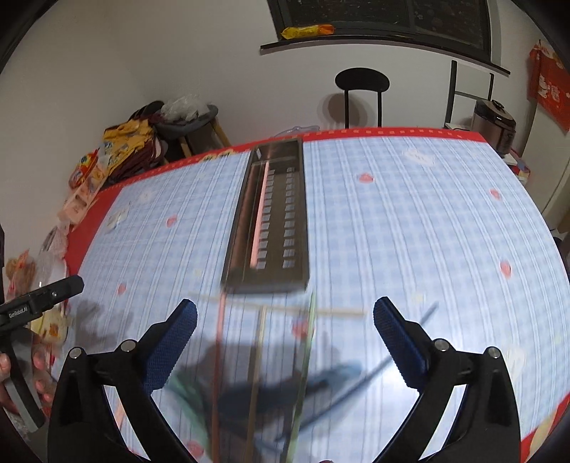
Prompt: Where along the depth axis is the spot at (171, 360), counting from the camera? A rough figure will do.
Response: 72 millimetres

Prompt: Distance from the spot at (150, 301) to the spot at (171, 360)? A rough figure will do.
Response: 267 millimetres

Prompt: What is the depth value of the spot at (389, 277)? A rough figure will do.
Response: 232 millimetres

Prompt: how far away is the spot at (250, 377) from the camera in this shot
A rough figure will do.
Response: 199 millimetres

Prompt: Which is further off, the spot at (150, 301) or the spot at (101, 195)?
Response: The spot at (101, 195)

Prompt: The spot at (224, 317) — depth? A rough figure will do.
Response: 247 millimetres

